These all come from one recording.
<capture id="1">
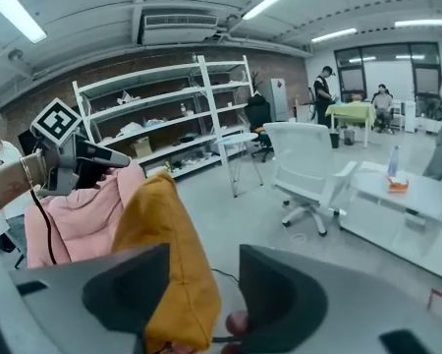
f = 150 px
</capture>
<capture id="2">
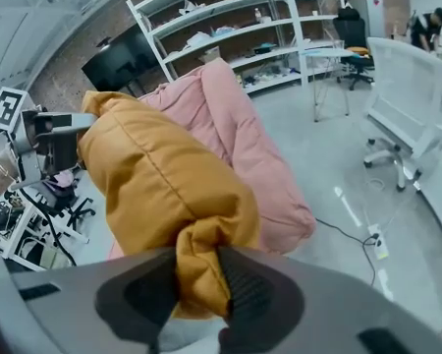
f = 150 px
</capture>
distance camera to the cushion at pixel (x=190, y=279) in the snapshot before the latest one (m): 0.16
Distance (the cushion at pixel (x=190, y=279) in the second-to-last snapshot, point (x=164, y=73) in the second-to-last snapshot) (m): 2.72
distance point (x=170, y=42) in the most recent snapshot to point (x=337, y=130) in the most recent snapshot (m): 2.69
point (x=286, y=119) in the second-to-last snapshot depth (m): 3.57
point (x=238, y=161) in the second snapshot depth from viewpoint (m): 0.53
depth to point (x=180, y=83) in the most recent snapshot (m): 0.58
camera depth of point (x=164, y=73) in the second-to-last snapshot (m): 2.00
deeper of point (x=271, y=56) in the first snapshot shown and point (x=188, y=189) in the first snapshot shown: point (x=271, y=56) in the first snapshot shown
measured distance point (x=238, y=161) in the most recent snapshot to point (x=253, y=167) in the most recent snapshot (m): 0.09
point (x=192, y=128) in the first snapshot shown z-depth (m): 2.94
